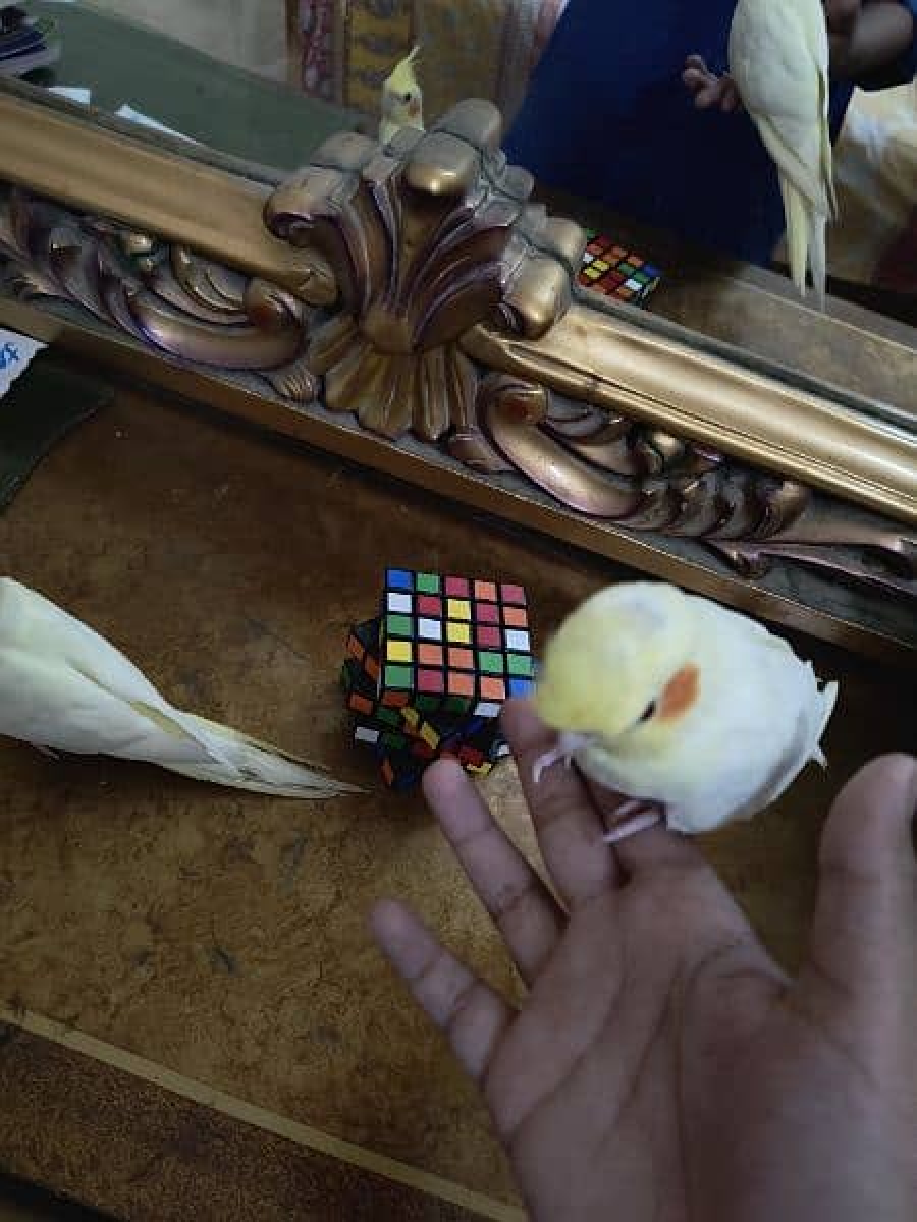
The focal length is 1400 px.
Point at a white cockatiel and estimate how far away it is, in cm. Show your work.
Pixel: (679, 707)
Endpoints: (545, 656), (822, 760)
Apparent size = √((822 − 545)² + (760 − 656)²) = 296 px
Real size ≈ 9.8 cm
Distance = focal length × real size ÷ apparent size = 1400 × 9.8 ÷ 296 = 46.4 cm
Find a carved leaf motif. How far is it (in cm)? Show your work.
Pixel: (424, 265)
Endpoints: (396, 436), (457, 106)
Apparent size = √((457 − 396)² + (436 − 106)²) = 336 px
Real size ≈ 15.1 cm
Distance = focal length × real size ÷ apparent size = 1400 × 15.1 ÷ 336 = 62.9 cm
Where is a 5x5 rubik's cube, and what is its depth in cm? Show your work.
Pixel: (437, 673)
Endpoints: (386, 783), (479, 581)
Apparent size = √((479 − 386)² + (783 − 581)²) = 222 px
Real size ≈ 9.4 cm
Distance = focal length × real size ÷ apparent size = 1400 × 9.4 ÷ 222 = 59.3 cm
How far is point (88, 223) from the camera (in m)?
0.671
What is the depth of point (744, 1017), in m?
0.462
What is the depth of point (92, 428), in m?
0.716
